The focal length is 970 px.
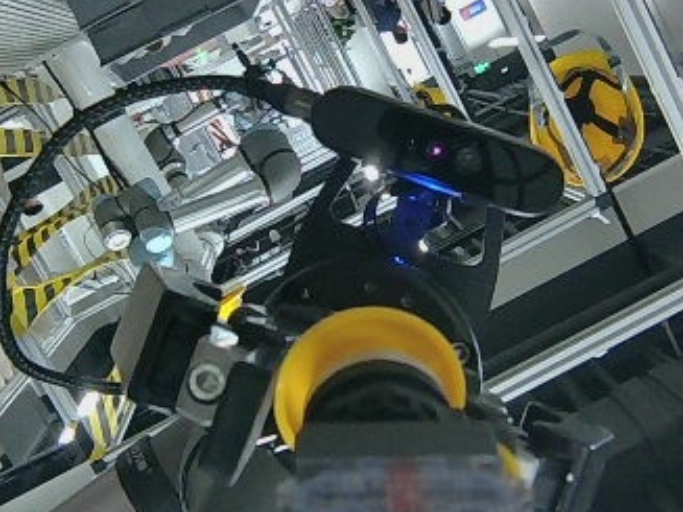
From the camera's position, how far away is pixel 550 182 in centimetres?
31.6

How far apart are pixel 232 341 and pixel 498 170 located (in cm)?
12.2

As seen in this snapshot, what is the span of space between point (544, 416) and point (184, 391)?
0.09m

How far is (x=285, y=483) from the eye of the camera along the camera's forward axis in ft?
0.50

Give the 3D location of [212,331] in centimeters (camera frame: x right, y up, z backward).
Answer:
(-3.2, -1.8, -23.7)

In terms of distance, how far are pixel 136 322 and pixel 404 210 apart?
108 millimetres

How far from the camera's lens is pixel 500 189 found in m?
0.32

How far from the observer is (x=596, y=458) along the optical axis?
0.23m

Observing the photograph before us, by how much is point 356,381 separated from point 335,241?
0.12 metres

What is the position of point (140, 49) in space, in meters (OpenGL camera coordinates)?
(-0.440, 0.454, -2.103)

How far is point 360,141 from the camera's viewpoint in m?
0.31

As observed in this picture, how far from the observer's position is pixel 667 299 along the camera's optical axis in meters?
1.39

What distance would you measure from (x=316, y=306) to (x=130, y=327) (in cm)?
6.3

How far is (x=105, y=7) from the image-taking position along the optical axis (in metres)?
2.04

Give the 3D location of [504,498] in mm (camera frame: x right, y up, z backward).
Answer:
(23, -34, -140)

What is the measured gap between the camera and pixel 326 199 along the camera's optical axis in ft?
1.06

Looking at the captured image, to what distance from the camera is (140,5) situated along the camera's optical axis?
6.757 feet
